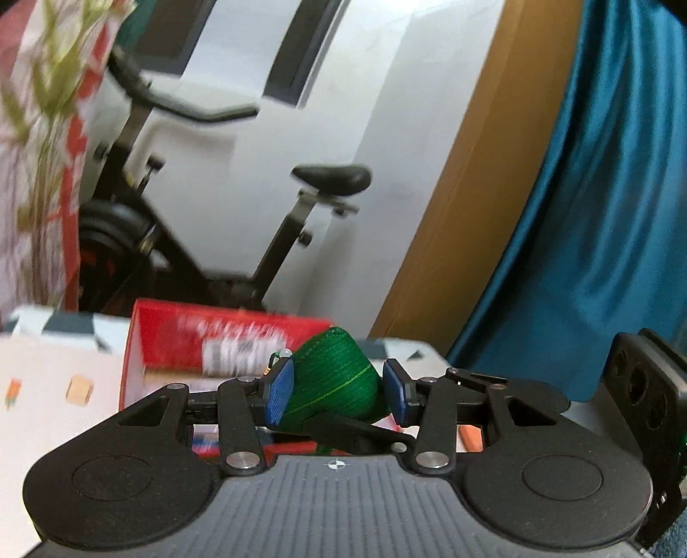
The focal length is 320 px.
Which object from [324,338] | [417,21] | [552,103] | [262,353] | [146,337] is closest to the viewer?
[324,338]

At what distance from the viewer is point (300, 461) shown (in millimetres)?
60

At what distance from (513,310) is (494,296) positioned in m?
0.324

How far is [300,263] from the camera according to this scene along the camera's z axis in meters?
1.381

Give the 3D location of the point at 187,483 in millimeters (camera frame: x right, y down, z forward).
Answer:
(-29, 38, 49)

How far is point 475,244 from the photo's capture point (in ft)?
2.773

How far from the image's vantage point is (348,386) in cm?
13.8

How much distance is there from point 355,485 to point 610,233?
2.222ft

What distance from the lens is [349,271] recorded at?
3.752 feet

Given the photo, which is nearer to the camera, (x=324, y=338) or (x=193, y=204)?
(x=324, y=338)

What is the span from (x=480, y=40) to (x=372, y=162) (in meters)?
0.596

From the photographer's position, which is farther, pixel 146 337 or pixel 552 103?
pixel 552 103

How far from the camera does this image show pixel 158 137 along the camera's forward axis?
91.3 cm

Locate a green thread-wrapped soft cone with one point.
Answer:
(335, 378)

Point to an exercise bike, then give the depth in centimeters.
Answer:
(275,240), 98.9 centimeters

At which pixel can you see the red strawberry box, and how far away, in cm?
(172, 339), 40.7 cm

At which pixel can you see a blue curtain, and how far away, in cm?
(601, 214), 46.3 cm

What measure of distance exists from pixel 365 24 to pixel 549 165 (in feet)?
2.860

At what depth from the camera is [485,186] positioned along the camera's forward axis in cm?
75.3

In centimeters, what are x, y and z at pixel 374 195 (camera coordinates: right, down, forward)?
(12.6, -32.0, 106.4)

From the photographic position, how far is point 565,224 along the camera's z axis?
55.0cm
